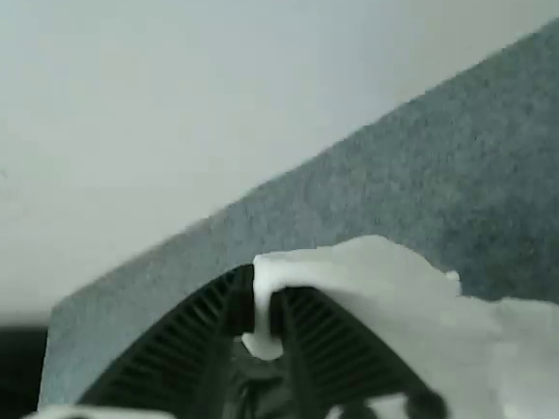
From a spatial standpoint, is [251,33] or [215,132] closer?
[251,33]

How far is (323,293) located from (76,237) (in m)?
0.520

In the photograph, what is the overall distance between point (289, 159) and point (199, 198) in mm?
124

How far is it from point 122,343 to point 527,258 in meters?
0.450

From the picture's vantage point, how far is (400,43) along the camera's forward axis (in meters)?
0.440

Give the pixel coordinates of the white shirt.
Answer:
[392,291]

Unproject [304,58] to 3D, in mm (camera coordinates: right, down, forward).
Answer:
(25, -151, 433)

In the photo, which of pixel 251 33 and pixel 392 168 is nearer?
pixel 251 33

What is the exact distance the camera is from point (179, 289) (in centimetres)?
53.3

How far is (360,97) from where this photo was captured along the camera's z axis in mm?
478

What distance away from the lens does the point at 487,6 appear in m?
0.426

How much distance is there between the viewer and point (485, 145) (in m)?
0.418

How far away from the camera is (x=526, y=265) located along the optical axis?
34.7cm

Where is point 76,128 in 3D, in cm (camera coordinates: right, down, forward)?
(-20.7, -8.2, 44.8)

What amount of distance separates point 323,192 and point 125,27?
0.257 meters

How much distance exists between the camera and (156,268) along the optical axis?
573 millimetres

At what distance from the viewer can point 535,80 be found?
0.425 meters

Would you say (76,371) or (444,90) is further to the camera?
(76,371)
